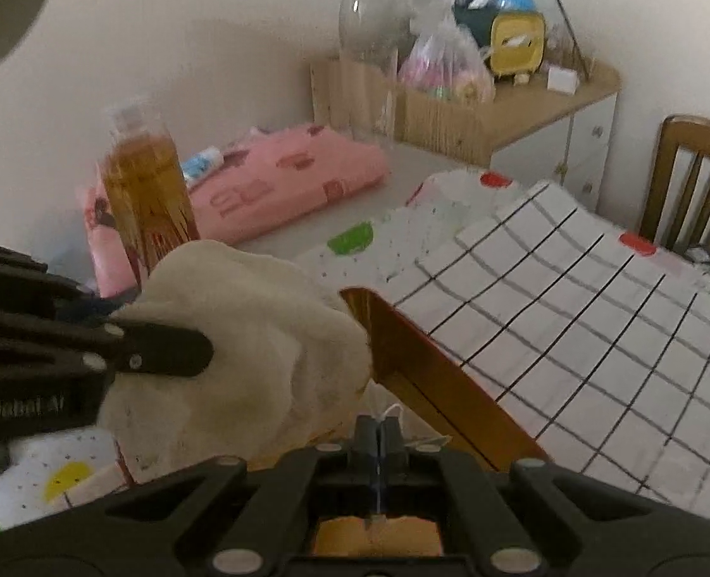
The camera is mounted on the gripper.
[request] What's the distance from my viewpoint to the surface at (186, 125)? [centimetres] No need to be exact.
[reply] 64
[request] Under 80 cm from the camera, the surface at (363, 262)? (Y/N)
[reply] Y.
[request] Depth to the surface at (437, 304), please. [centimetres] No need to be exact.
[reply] 37
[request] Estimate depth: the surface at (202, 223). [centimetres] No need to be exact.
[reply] 48
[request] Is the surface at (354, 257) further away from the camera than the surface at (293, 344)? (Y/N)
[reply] Y.
